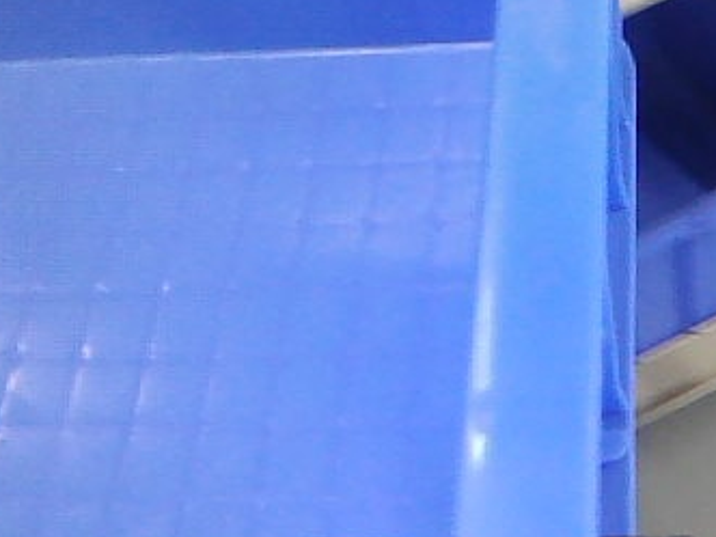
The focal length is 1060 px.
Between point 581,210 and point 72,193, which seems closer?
point 581,210

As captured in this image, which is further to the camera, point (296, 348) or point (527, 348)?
point (296, 348)

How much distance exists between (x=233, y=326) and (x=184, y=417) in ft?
0.10

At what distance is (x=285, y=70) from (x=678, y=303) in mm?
744

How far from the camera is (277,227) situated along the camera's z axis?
32.4cm

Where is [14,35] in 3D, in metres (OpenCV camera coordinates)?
(-0.110, -0.075, 0.367)

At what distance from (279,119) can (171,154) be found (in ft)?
0.12

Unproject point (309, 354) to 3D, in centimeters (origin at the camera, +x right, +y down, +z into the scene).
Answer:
(-1.4, 2.4, 30.4)

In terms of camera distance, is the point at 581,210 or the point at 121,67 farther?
the point at 121,67

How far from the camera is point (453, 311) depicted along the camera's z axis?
1.035ft

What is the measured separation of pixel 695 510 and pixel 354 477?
0.82 m

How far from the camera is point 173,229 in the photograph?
13.10 inches

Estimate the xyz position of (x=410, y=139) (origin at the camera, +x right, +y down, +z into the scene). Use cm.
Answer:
(1.6, -4.0, 33.0)

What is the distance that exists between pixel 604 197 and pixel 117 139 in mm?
244

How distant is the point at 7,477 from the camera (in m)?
0.31

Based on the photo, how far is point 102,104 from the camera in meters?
0.37

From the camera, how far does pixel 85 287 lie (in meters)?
0.33

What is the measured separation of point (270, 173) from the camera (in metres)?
0.33

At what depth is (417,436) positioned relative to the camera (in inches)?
11.31

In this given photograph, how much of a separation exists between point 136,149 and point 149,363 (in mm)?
77

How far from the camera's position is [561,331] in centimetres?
12.3
